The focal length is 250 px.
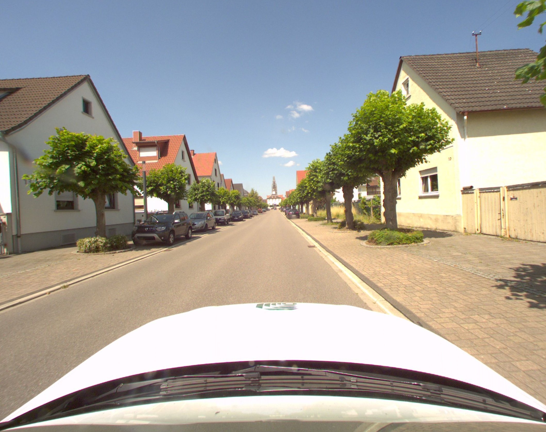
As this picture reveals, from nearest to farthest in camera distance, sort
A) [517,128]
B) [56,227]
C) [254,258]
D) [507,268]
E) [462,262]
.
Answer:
1. [507,268]
2. [462,262]
3. [254,258]
4. [517,128]
5. [56,227]

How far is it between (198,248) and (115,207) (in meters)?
9.66

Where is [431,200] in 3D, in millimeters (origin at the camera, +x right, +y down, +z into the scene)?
(7627, -763, 12065)

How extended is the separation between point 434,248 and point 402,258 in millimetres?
1704

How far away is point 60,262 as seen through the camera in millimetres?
8654

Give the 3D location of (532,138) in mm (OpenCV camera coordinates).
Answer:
(10473, -3087, 10012)

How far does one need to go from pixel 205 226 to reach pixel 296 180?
204ft

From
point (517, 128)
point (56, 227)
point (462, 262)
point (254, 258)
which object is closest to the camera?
point (462, 262)

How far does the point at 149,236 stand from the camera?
11.2m

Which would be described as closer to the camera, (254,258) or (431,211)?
(254,258)

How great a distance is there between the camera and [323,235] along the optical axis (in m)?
13.0

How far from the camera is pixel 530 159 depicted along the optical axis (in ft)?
33.0

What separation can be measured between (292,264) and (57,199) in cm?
1275

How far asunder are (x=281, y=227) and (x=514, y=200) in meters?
14.4

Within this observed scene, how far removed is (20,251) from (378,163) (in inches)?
572

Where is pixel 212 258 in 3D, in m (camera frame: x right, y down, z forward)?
(-2.00, 1.36, 8.28)

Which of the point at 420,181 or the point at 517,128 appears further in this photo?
the point at 420,181

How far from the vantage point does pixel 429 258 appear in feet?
21.2

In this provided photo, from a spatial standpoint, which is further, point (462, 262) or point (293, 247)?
point (293, 247)

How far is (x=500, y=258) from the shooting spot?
5.87 metres

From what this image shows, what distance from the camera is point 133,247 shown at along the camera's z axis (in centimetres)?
1147

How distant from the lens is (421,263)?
20.1ft

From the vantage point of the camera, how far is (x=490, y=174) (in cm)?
1010
